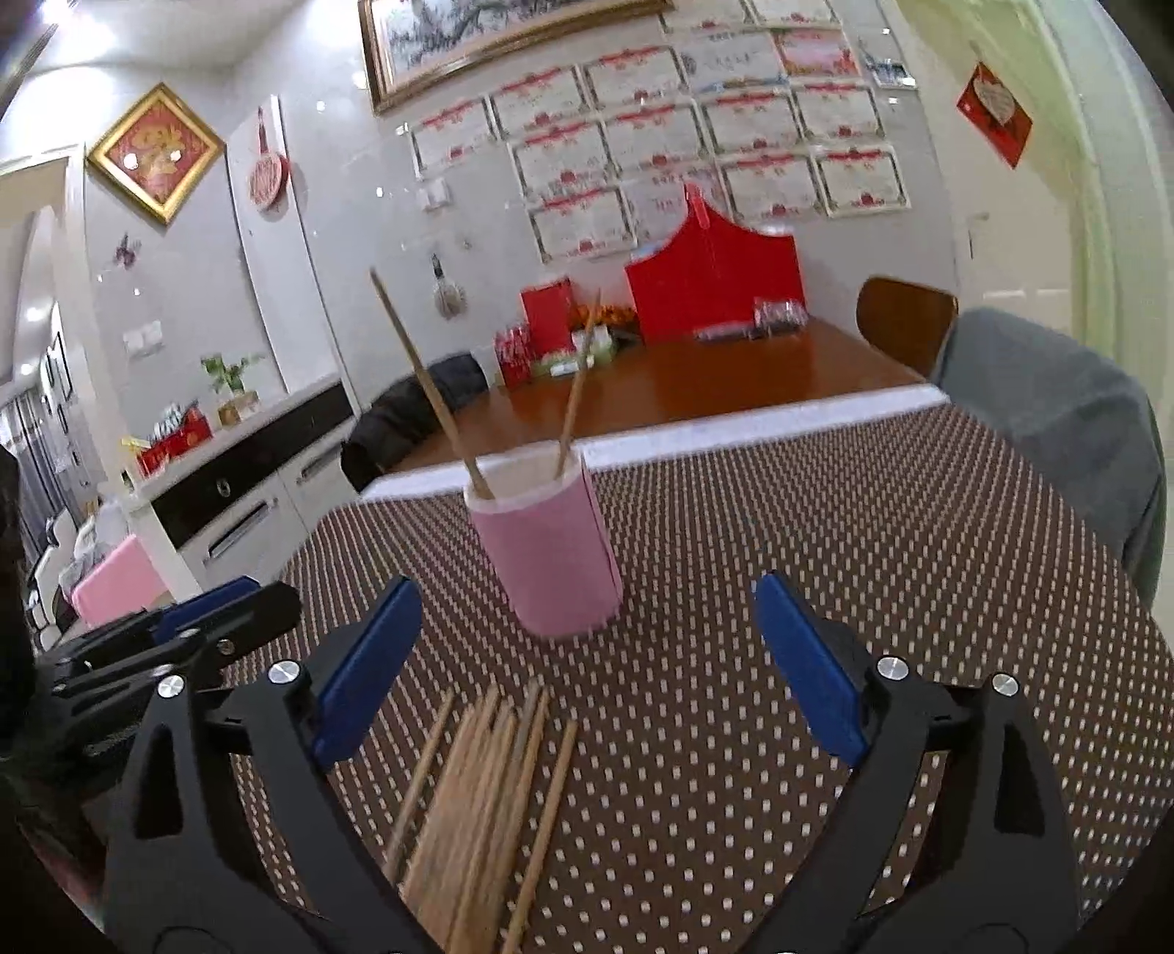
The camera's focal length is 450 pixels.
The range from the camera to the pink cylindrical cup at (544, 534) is two hundred sixty millimetres.
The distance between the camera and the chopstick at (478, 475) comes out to two hundred ninety-five millimetres.
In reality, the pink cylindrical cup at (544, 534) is seventy-six millimetres wide.
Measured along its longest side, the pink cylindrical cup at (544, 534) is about one hundred thirty-two millimetres.
